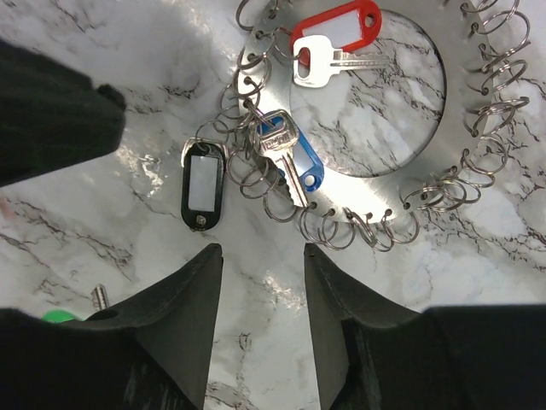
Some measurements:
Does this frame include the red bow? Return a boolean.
False
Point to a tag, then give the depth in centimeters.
x=202, y=184, 18.3 centimetres
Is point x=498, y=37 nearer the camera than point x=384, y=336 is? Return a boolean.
False
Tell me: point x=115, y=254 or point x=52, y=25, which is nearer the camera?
Point x=52, y=25.
